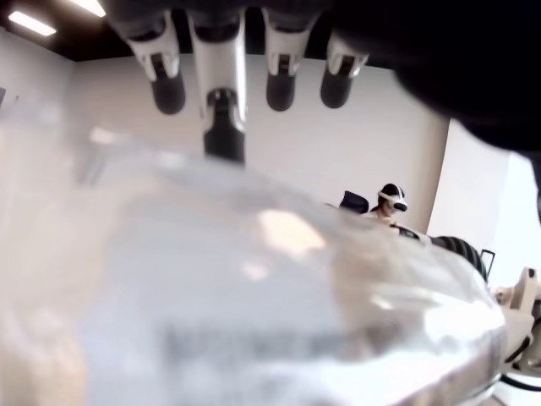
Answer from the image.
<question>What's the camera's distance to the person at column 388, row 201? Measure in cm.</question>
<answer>257 centimeters</answer>
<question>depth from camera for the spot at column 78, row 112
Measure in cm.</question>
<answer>465 centimeters</answer>
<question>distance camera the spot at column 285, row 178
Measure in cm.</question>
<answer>378 centimeters</answer>
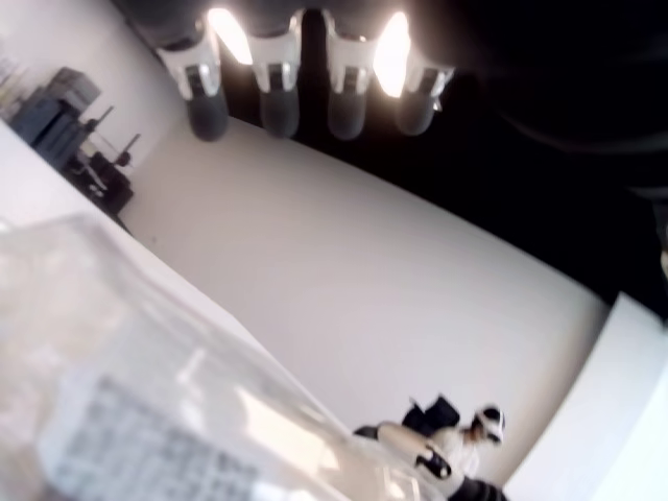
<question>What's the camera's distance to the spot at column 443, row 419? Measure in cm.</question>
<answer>251 centimeters</answer>
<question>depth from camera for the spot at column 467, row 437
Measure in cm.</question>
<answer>243 centimeters</answer>
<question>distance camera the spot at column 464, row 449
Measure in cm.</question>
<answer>236 centimeters</answer>
